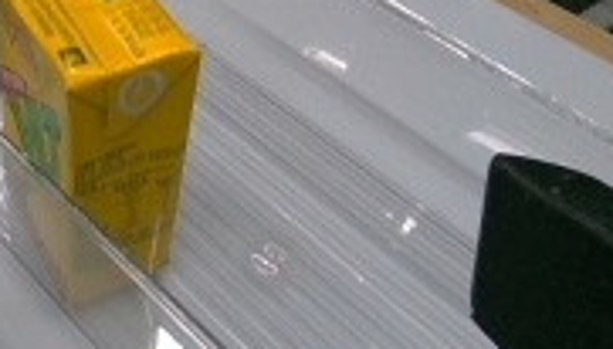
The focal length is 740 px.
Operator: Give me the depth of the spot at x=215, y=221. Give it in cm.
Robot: 30.5 cm.
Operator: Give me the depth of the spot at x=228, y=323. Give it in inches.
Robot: Roughly 10.8 in from the viewpoint.
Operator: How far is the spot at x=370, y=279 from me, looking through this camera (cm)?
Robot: The spot at x=370, y=279 sits about 30.5 cm away.
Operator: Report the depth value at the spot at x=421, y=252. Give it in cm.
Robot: Looks like 32.1 cm.
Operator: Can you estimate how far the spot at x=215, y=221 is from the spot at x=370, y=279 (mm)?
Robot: Straight line: 66 mm.
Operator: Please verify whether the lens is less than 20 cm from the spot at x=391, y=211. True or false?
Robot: false
